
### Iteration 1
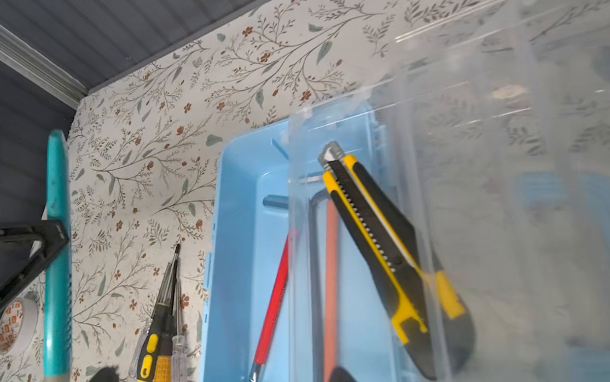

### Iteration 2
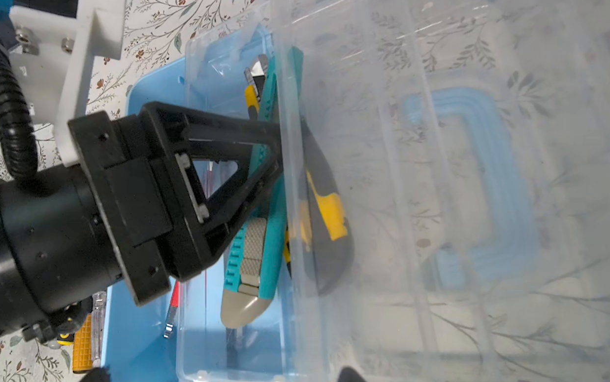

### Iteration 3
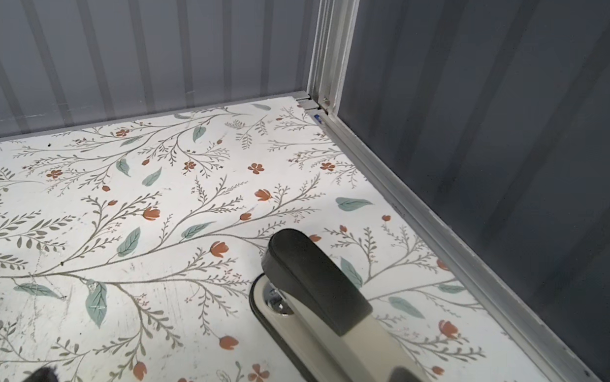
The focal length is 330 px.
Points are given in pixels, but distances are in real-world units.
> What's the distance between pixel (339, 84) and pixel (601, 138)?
In the real scene, pixel (339, 84) and pixel (601, 138) are separated by 0.306 m, point to point.
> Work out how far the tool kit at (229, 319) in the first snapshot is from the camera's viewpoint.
The camera depth at the tool kit at (229, 319) in the first snapshot is 0.306 m.
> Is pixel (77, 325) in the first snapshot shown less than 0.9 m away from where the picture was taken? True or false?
true
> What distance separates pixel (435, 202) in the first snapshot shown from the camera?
Relative to the camera, pixel (435, 202) in the first snapshot shown sits at a depth of 0.321 m.
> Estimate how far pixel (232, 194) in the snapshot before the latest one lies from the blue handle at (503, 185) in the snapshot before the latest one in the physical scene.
A string stretched from the blue handle at (503, 185) in the snapshot before the latest one to pixel (232, 194) in the snapshot before the latest one would measure 0.189 m.
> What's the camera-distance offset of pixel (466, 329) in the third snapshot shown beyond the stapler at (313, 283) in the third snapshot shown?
Seen from the camera, pixel (466, 329) in the third snapshot shown lies further off than the stapler at (313, 283) in the third snapshot shown by about 0.064 m.
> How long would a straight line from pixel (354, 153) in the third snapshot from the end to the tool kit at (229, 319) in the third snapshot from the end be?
The real-world distance between pixel (354, 153) in the third snapshot from the end and the tool kit at (229, 319) in the third snapshot from the end is approximately 0.181 m.
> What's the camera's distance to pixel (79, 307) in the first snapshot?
Along the camera's viewing axis, pixel (79, 307) in the first snapshot is 0.454 m out.
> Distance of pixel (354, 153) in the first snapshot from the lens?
Seen from the camera, pixel (354, 153) in the first snapshot lies at a depth of 0.297 m.
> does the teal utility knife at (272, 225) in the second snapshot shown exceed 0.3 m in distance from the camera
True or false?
false
